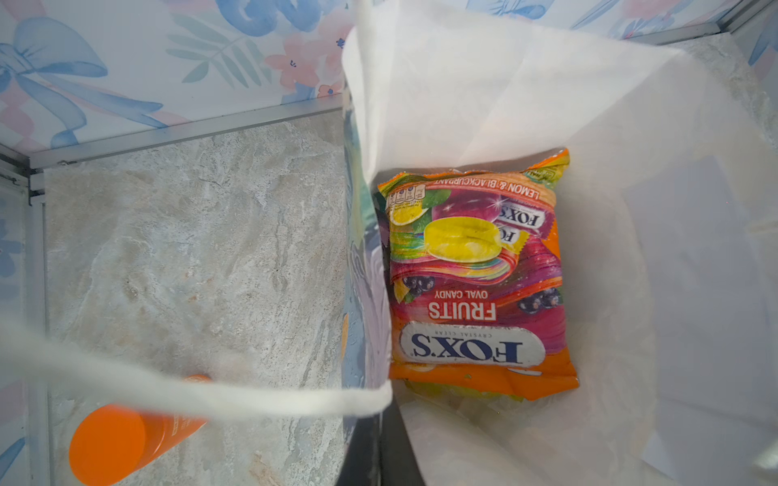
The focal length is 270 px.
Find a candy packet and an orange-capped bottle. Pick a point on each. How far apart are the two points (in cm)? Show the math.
Candy packet: at (468, 227), depth: about 18.8 cm
Orange-capped bottle: at (122, 438), depth: about 19.8 cm
Offset in the image plane: about 28.7 cm
Depth offset = 19.8 - 18.8 = 1.0 cm
Total distance = sqrt(offset in the image plane^2 + depth offset^2) = sqrt(28.7^2 + 1.0^2) = 28.7 cm
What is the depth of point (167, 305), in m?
0.319
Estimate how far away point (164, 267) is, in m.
0.328
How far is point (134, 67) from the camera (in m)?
0.304
